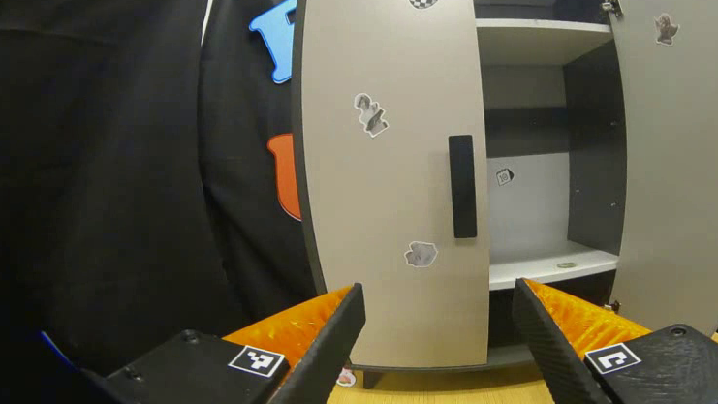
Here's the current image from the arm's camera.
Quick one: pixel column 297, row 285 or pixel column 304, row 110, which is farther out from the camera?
Pixel column 297, row 285 is farther.

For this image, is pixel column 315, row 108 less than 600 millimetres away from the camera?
yes

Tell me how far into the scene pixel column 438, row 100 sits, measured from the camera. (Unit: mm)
About 369 millimetres.

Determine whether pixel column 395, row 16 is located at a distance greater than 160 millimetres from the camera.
yes

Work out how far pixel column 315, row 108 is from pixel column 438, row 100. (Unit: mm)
It's about 167 millimetres.

